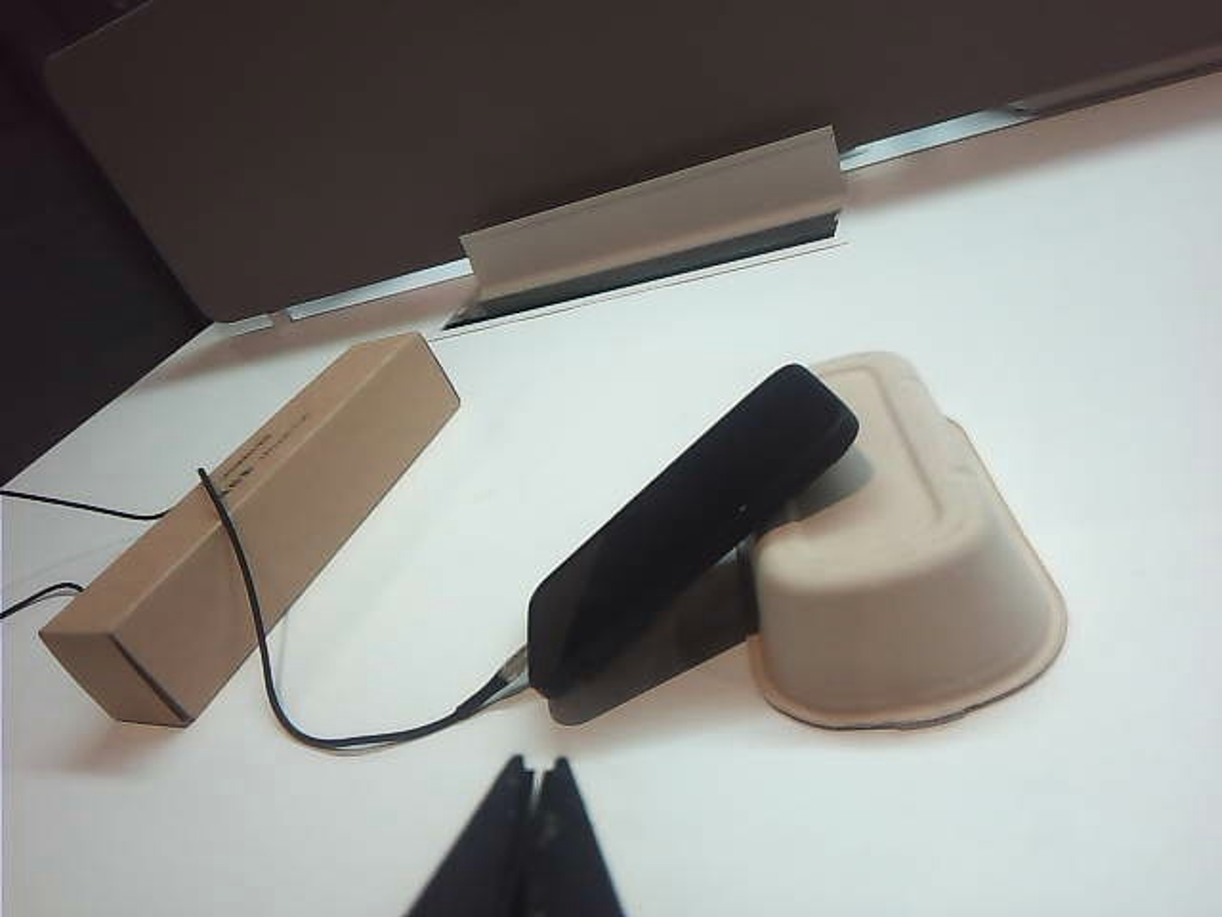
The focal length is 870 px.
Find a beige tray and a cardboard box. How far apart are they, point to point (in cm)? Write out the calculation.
Beige tray: at (909, 602), depth ≈ 28.6 cm
Cardboard box: at (159, 631), depth ≈ 44.3 cm
Gap in the image plane ≈ 33.2 cm
Depth gap = 44.3 - 28.6 = 15.7 cm
Straight-line distance = √(gap in the image plane² + depth gap²) = √(33.2² + 15.7²) = 36.7 cm
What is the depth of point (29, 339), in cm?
319.9
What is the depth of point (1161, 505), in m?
0.332
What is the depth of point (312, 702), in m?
0.432
